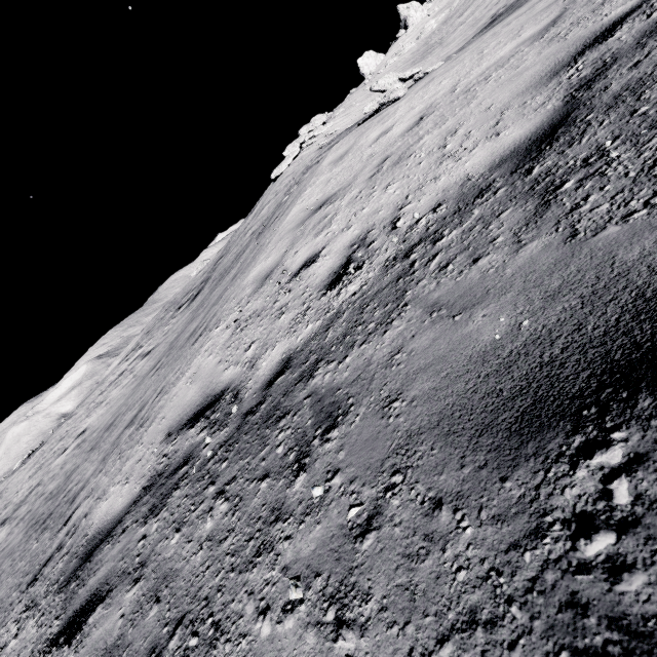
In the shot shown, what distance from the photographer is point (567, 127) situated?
2.51 meters

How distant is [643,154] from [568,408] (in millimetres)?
1498

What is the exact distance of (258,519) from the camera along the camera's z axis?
171 centimetres

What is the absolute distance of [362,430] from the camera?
1619mm

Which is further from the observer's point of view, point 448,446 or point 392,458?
point 392,458

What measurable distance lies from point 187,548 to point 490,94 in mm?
5693

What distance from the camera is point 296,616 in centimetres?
114

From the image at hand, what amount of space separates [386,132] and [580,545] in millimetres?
7636

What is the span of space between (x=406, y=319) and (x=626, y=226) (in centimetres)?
113

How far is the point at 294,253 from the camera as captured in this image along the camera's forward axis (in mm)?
5406

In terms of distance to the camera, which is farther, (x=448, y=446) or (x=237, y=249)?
(x=237, y=249)

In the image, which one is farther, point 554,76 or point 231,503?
point 554,76

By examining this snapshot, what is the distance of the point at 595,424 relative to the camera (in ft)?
2.95

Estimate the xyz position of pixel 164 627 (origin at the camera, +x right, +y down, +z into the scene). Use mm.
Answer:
(-806, 1472, 1616)

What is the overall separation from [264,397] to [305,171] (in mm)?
13587

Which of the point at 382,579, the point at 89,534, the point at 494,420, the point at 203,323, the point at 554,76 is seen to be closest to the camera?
the point at 382,579

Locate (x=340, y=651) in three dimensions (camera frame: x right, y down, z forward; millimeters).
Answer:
(34, 935, 951)

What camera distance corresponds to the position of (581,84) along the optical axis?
9.66ft

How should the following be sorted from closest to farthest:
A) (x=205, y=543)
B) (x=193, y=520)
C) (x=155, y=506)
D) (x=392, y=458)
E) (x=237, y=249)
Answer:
(x=392, y=458)
(x=205, y=543)
(x=193, y=520)
(x=155, y=506)
(x=237, y=249)

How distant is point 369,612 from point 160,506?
261 centimetres

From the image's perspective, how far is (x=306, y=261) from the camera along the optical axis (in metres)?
4.78

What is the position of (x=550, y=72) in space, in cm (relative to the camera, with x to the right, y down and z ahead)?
(235, -270, 347)

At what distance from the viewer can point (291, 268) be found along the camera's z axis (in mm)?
5031
